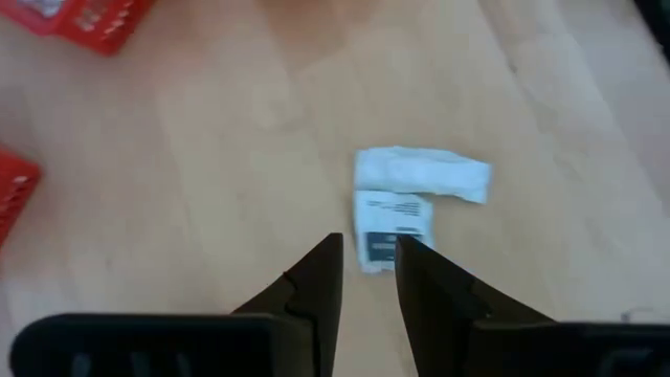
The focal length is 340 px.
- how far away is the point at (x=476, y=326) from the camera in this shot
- 5.6 cm
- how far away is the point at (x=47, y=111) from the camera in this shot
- 25.0 cm
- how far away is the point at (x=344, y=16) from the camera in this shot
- 24.3 cm
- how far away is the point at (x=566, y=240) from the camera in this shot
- 22.4 cm
